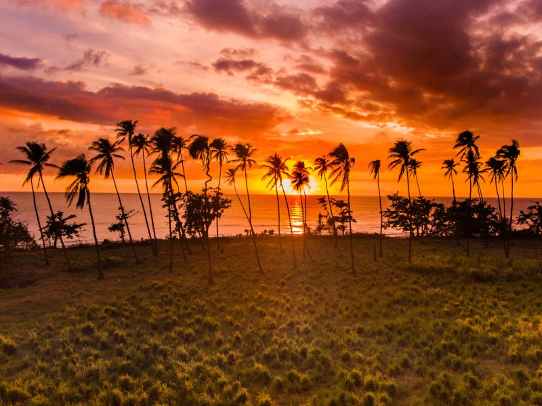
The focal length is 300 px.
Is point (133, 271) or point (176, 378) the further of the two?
point (133, 271)

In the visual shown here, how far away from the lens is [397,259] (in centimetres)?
4428

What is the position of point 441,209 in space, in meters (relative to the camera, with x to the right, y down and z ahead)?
(43.73, 1.65, 76.81)

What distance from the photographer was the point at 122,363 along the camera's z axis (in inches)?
583

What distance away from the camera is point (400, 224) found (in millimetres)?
69438

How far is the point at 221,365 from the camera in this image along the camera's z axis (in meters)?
15.1

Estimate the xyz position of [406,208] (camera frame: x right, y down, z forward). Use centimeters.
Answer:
(3163, 118, 6969)

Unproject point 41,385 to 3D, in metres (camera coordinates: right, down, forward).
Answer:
(-9.81, 7.81, 12.80)

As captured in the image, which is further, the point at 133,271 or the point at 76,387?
the point at 133,271

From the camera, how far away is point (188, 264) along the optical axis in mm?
44094

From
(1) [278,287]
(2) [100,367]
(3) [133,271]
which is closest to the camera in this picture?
(2) [100,367]

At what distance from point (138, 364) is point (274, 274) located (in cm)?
2402

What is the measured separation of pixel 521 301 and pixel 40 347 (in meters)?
32.7

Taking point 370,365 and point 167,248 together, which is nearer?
point 370,365

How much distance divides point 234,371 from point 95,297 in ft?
65.9

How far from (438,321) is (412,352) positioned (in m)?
5.22

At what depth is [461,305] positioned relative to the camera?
23.0 meters

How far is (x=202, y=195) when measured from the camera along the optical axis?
65.1 meters

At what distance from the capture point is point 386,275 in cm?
3547

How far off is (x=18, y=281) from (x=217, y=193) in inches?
1442

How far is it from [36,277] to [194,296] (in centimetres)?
2239

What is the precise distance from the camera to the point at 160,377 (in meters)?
13.9

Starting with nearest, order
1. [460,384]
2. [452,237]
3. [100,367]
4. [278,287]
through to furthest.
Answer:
[460,384] → [100,367] → [278,287] → [452,237]
